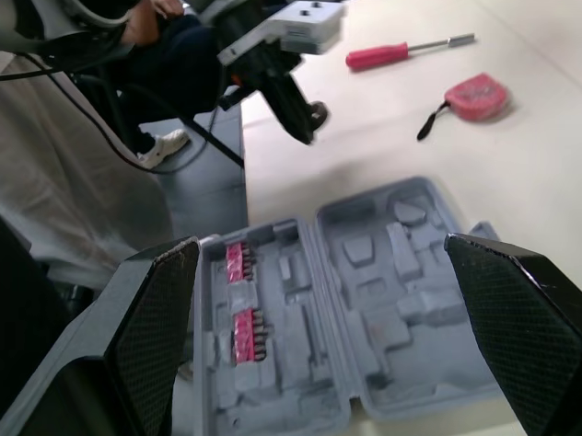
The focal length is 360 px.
What is the true 3D distance from the point at (130,392) to the point at (424,185) (mm)? A rough figure will do. Digits only.

336

How much distance lies between the point at (220,32) and the point at (172,246), point to point (mm)? A rough figure will do. Digits only.

279

Between the point at (172,246) and the point at (238,70), which is further from where the shot was taken?

point at (238,70)

Give me the range from the camera to the point at (289,274). Measure in mm. A rough figure will do. Digits only.

339

